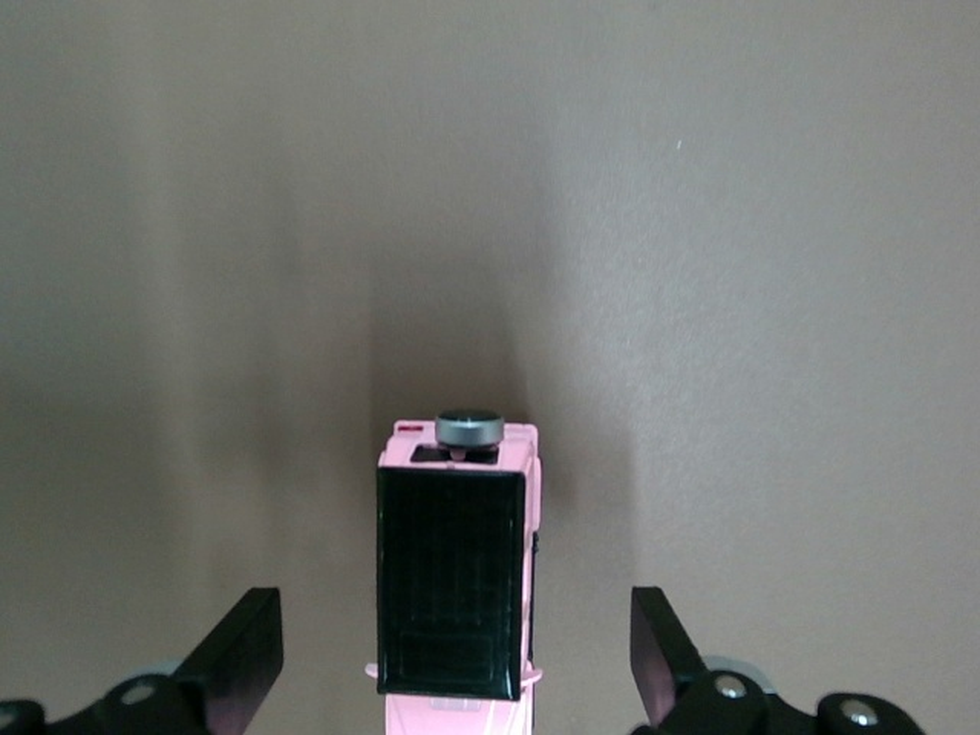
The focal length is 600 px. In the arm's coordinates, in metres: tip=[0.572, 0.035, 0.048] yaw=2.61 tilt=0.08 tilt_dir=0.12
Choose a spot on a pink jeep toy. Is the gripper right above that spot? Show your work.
Pink jeep toy: pixel (458, 567)
Going straight down, the gripper lands at: (459, 591)
Gap right in the picture ≈ 0.000 m
Gap up in the picture ≈ 0.007 m
Picture right, in the arm's axes = (cos(yaw), sin(yaw)) = (cos(2.61), sin(2.61)) = (-0.862, 0.507)
Picture up, in the arm's axes = (-sin(yaw), cos(yaw)) = (-0.507, -0.862)
Move = gap right * picture right + gap up * picture up = 0.000 * (-0.862, 0.507) + 0.007 * (-0.507, -0.862) = (-0.004, -0.006) m
Goal = tip + move = (0.572, 0.035) + (-0.004, -0.006) = (0.568, 0.029) m
Length of the move = sqrt((-0.004)^2 + (-0.006)^2) = 0.007 m
Lined up (within 0.02 m)? 0.007 < 0.02, so yes
